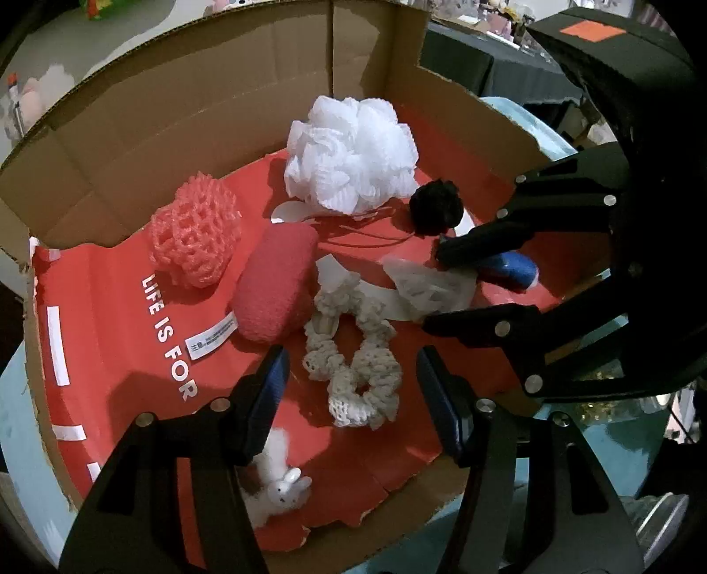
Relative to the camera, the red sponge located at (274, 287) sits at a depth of thirteen centimetres.
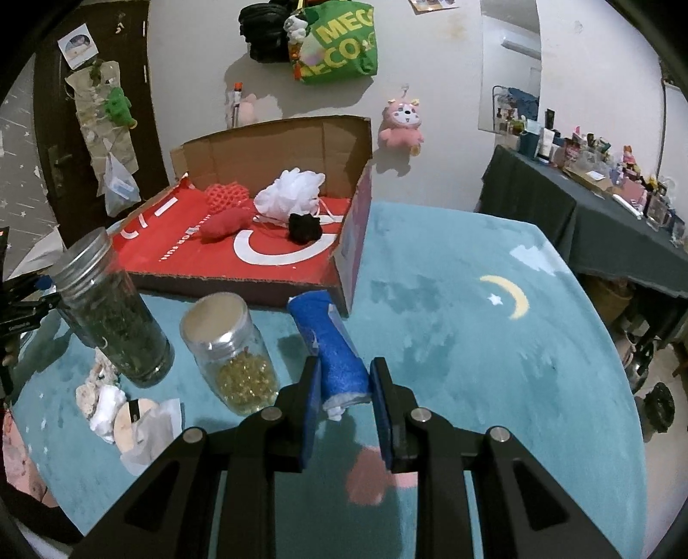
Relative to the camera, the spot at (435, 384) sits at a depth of seventeen centimetres.
